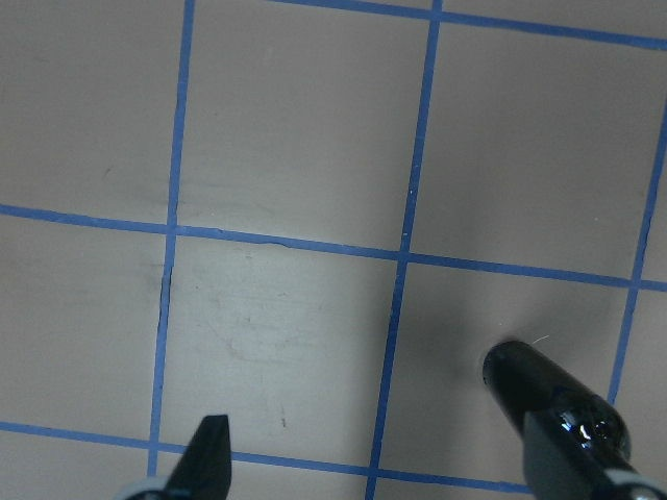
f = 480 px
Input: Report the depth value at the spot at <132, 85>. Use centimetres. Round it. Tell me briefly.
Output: The depth of the spot at <132, 85> is 48 centimetres.
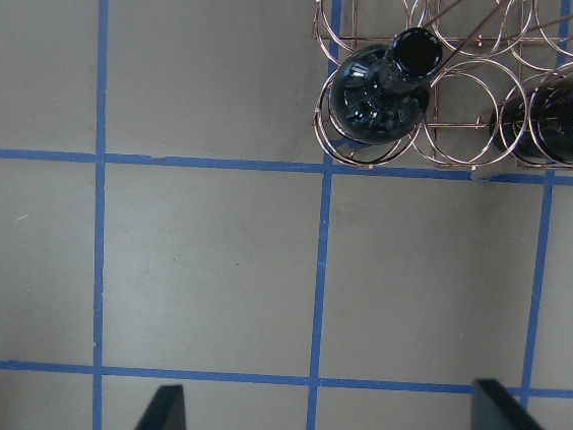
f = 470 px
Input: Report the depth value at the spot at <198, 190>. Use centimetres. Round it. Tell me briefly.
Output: The depth of the spot at <198, 190> is 51 centimetres.
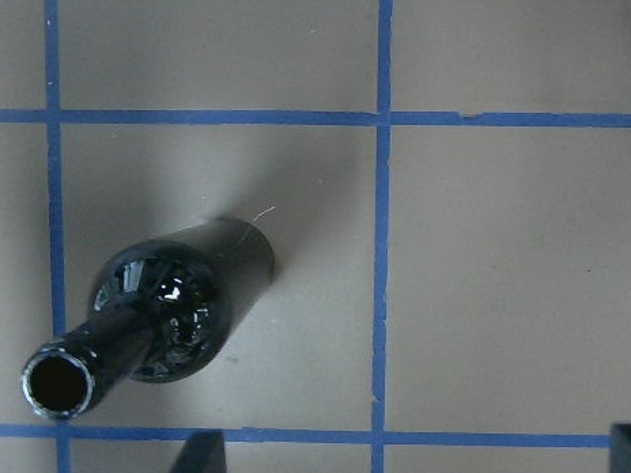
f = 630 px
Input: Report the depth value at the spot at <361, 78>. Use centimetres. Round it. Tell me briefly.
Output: The depth of the spot at <361, 78> is 44 centimetres.
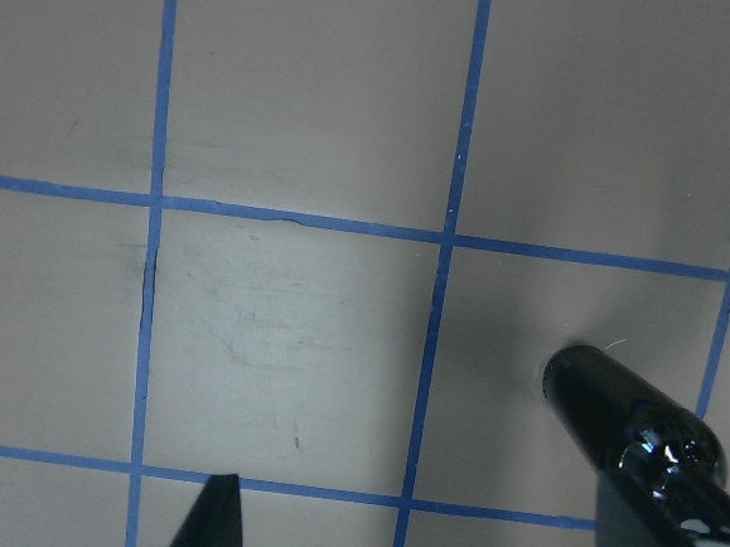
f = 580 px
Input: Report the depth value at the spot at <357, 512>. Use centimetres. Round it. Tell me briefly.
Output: The depth of the spot at <357, 512> is 52 centimetres.
